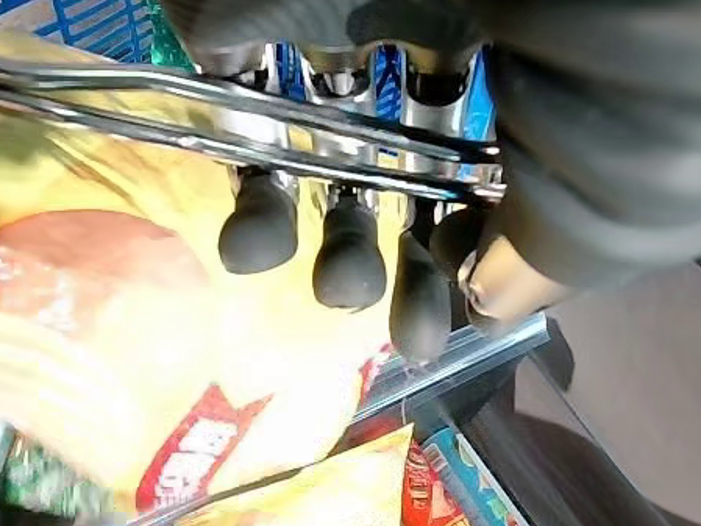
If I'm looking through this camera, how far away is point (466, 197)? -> 125 mm
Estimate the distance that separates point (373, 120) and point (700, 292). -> 690 mm
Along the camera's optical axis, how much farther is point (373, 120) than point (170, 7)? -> 28 mm
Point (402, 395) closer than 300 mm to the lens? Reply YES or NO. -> NO
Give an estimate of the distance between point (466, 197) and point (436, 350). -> 40 mm
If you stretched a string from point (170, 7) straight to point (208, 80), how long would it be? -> 22 mm
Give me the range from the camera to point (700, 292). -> 633 mm
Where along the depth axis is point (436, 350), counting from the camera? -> 125 mm
